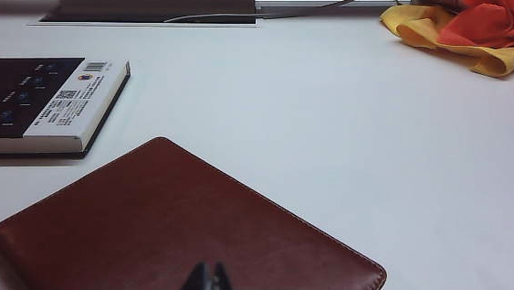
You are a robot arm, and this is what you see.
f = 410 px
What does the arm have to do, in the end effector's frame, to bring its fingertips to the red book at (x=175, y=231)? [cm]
left: 4.0 centimeters, down: 13.6 centimeters and forward: 12.8 centimeters

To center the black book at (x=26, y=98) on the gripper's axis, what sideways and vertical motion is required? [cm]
left: 22.6 centimeters and down: 14.2 centimeters

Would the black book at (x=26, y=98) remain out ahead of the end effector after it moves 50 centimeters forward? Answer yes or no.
no

